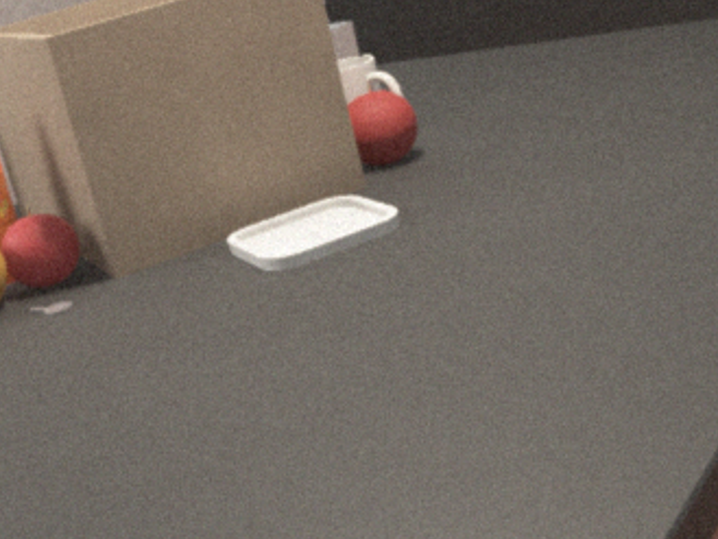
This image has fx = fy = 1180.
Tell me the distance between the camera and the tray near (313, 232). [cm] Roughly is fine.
102

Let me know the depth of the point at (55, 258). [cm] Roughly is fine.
103

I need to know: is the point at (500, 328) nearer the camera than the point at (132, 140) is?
yes

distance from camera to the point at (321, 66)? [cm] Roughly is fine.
109

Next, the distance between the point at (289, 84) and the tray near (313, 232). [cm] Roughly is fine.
15

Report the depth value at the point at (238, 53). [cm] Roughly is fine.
105

